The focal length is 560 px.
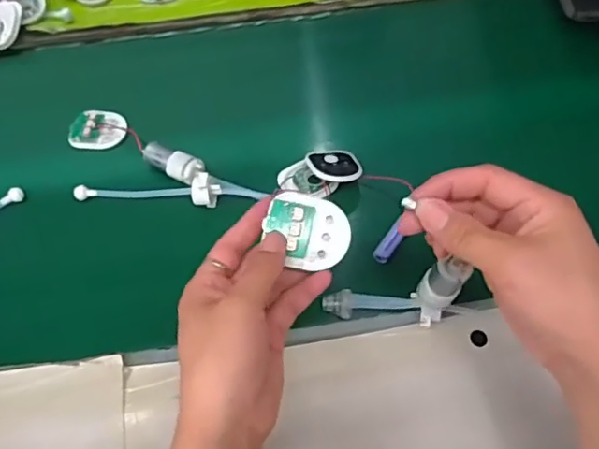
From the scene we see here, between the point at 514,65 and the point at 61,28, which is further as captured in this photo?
the point at 514,65

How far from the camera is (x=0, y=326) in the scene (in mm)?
526

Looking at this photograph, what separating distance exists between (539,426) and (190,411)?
0.27 m

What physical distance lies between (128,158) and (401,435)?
1.247 ft

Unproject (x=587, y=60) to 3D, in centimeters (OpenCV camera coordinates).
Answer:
(36.4, -20.8, 70.2)

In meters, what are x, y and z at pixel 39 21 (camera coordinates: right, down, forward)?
(-0.317, -0.247, 0.677)

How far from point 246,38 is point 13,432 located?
0.60 meters

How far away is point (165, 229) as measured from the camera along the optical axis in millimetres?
623

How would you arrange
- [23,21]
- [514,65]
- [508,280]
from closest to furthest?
[508,280], [23,21], [514,65]

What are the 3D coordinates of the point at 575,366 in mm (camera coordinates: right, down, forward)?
(148, 76, 297)

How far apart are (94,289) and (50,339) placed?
2.54 inches

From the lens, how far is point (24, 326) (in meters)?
0.54

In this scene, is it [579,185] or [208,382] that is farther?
[579,185]

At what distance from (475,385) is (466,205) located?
175 millimetres

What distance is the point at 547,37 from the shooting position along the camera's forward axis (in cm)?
72.1

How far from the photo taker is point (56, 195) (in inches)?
22.37

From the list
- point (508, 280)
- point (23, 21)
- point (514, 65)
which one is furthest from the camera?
point (514, 65)

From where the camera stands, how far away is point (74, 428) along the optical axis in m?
0.43

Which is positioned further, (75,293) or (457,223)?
(75,293)

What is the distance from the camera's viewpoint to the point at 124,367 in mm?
446

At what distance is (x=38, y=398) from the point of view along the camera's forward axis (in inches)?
17.20

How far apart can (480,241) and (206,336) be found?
0.16m

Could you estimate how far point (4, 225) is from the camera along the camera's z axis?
0.54 meters
